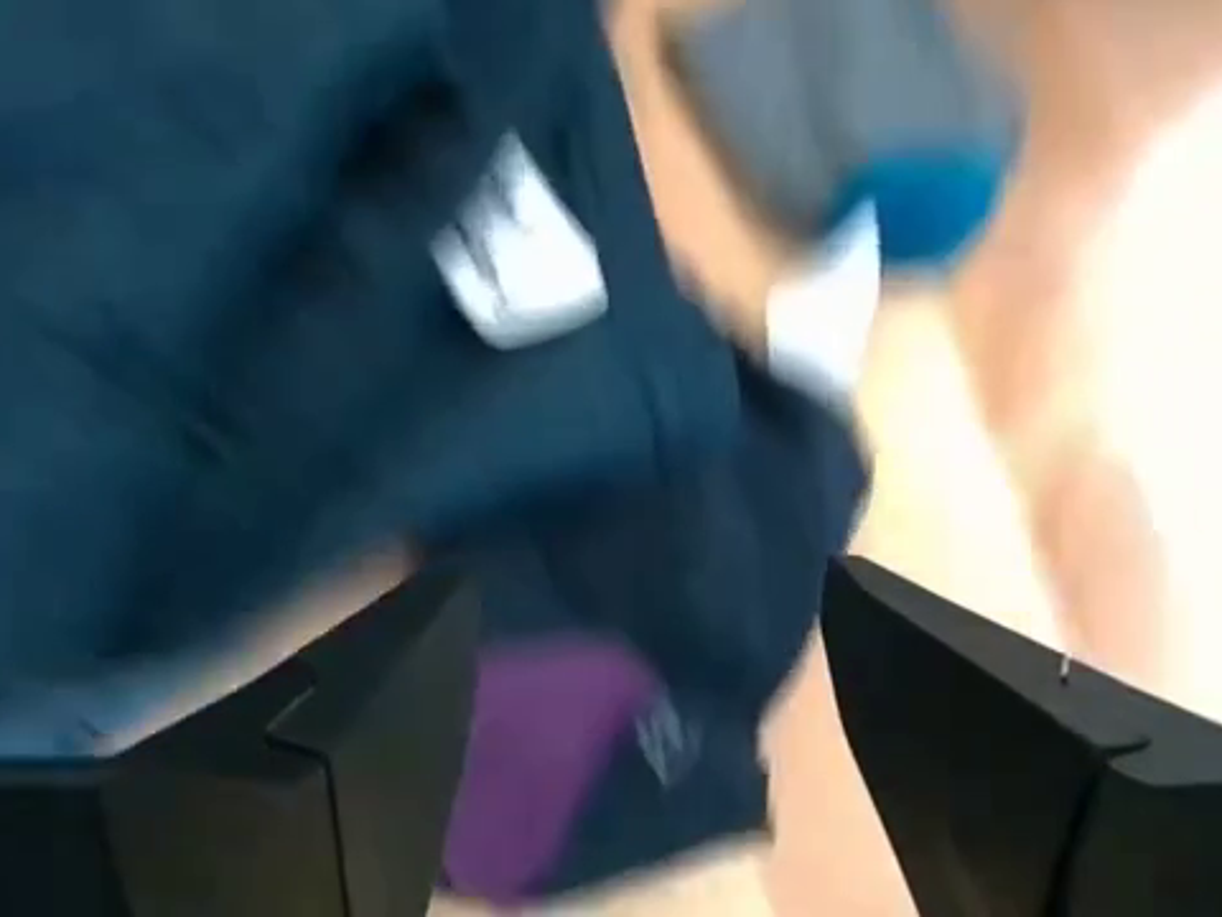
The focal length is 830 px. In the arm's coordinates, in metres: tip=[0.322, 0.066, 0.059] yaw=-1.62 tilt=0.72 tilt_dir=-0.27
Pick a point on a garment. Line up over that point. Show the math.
Garment: pixel (856, 105)
Spot straight below the gripper: (578, 656)
Gap right in the picture ~ 0.079 m
Gap up in the picture ~ 0.157 m
Picture right, in the arm's axes = (cos(yaw), sin(yaw)) = (cos(-1.62), sin(-1.62)) = (-0.049, -0.999)
Picture up, in the arm's axes = (-sin(yaw), cos(yaw)) = (0.999, -0.049)
Move = gap right * picture right + gap up * picture up = 0.079 * (-0.049, -0.999) + 0.157 * (0.999, -0.049) = (0.153, -0.087) m
Target = tip + move = (0.322, 0.066) + (0.153, -0.087) = (0.475, -0.021) m
Length of the move = sqrt(0.153**2 + (-0.087)**2) = 0.176 m
Already lined up (within 0.02 m)? 0.176 >= 0.02, so no
